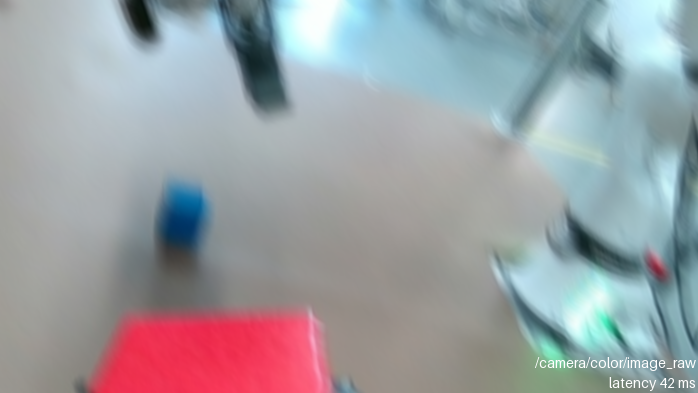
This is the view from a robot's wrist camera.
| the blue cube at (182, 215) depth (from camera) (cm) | 80.7 |
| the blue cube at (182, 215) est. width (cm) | 5.4 |
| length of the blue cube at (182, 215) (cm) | 8.4 |
